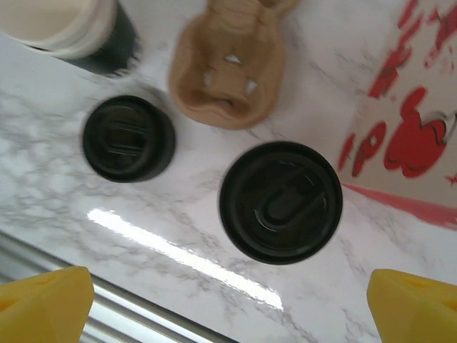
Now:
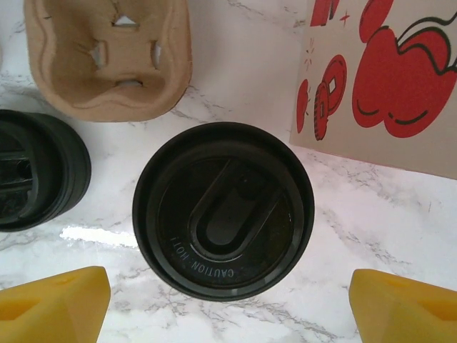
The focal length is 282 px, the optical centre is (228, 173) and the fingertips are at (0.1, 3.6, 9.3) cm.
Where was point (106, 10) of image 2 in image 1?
[224, 49]
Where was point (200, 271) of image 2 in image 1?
[256, 232]
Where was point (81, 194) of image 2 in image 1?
[162, 171]
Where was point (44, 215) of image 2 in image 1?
[138, 176]
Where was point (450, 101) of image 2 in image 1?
[439, 161]
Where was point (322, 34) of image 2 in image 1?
[374, 104]
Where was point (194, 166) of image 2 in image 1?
[273, 163]
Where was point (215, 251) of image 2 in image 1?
[270, 221]
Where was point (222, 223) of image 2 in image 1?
[279, 205]
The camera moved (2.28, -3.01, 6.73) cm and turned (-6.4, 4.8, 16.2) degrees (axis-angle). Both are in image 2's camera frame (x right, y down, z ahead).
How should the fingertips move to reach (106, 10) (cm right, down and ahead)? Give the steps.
Match in image 1: (224, 49)
Lens distortion: small
With the camera's turn undone = (224, 49) rotated by (6.4, -4.8, -16.2) degrees = (158, 18)
Disparity in x = 158 - 106 = 52 px
Pixels from centre = 158 - 228 = -70 px
Depth = (focal length * move right - pixels from centre * move ahead) / disparity = (282 * 2.28 - (-70) * 6.73) / 52 = (642.96 - (-471.1)) / 52 = 1114.06 / 52 = 21.4 cm
Right of the camera ≈ -9.4 cm
Down from the camera ≈ -12.6 cm
Offset = (right, down, depth) - fingertips = (-9.4, -12.6, 21.4) - (0.1, 3.6, 9.3) = (-9.5, -16.2, 12.1) cm
Between the fingers? no
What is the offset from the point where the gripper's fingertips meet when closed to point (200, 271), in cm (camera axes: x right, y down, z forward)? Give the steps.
Match in image 1: (256, 232)
Lens distortion: small
With the camera's turn undone = (256, 232) rotated by (6.4, -4.8, -16.2) degrees = (243, 193)
Disparity in y = 193 - 271 = -78 px
Pixels from centre = 193 - 173 = 20 px
Depth = (focal length * move down - pixels from centre * move ahead) / disparity = (282 * (-3.01) - 20 * 6.73) / (-78) = (-848.82 - 134.6) / (-78) = -983.42 / (-78) = 12.6 cm
Right of the camera = (x - centre x) * depth / focal length = (200 - 228) * 12.6 / 282 = -1.3 cm
Down from the camera = (y - centre y) * depth / focal length = (271 - 173) * 12.6 / 282 = 4.4 cm
Offset = (right, down, depth) - fingertips = (-1.3, 4.4, 12.6) - (0.1, 3.6, 9.3) = (-1.4, 0.8, 3.3) cm
Between the fingers? no
